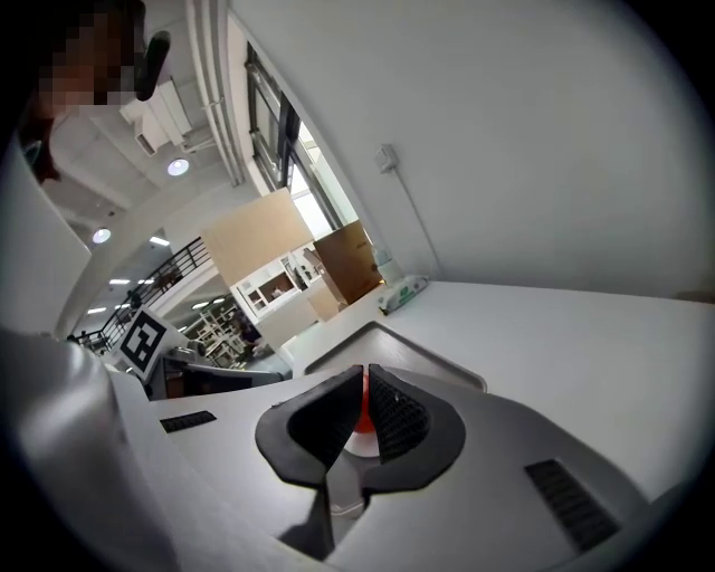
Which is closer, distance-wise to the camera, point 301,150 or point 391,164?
point 391,164

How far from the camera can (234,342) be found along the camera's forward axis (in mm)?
3783

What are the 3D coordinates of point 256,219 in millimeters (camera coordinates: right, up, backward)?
(-1060, 644, -1421)

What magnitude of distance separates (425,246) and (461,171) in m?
0.33

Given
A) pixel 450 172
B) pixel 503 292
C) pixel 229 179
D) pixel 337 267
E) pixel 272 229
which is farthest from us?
pixel 229 179

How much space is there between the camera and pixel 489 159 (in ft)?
1.01

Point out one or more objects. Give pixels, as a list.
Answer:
- apple (364, 419)

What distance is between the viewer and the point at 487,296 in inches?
14.31

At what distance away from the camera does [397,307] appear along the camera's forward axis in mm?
555

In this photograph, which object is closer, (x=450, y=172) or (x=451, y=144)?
(x=451, y=144)

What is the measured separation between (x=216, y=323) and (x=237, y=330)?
2.667ft

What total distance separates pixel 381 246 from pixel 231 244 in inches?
58.45

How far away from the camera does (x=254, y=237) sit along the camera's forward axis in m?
1.42

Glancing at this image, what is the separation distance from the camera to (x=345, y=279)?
1.00 metres

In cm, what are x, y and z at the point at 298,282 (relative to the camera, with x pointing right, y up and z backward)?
(-146.0, 7.4, -357.6)

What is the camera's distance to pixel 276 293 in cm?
340.6

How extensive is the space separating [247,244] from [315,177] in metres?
1.04

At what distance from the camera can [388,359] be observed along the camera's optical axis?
1.134ft
